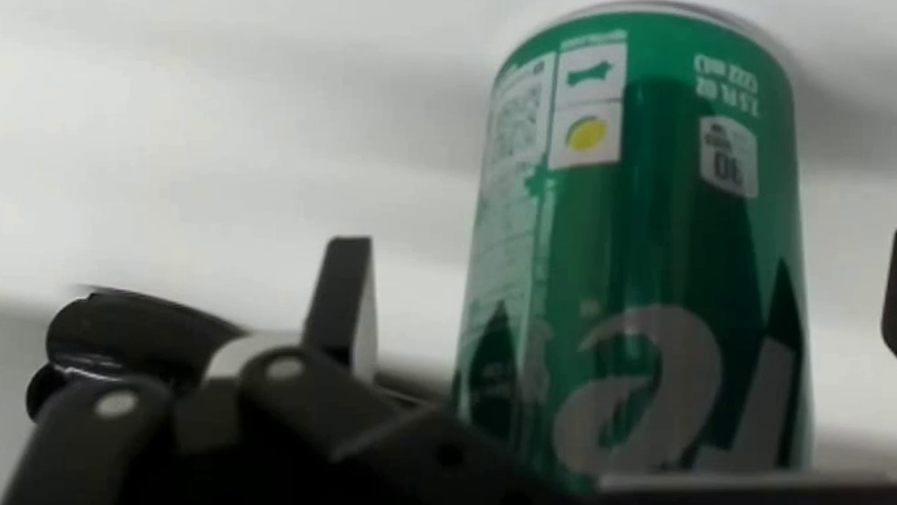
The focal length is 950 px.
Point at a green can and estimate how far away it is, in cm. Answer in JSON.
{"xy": [630, 372], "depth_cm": 13.3}
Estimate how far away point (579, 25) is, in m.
0.170
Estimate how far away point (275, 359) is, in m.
0.116
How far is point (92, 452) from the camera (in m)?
0.098
